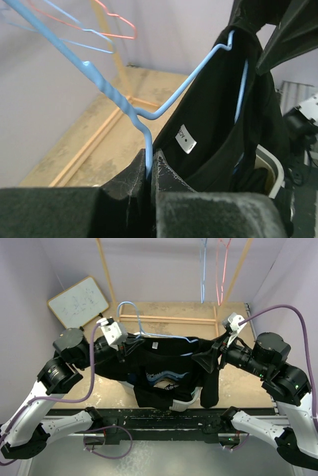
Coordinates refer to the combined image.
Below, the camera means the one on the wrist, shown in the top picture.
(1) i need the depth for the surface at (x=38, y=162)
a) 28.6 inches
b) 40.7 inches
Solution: a
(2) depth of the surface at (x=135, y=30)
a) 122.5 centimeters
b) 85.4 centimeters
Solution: b
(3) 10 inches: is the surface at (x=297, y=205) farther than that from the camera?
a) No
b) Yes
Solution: b
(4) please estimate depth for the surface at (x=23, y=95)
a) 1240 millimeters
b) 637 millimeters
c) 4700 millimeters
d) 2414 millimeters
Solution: b
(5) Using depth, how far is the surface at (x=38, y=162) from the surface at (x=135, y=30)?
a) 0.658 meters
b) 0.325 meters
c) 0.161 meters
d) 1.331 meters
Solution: a
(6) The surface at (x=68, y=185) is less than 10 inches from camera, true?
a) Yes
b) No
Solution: b
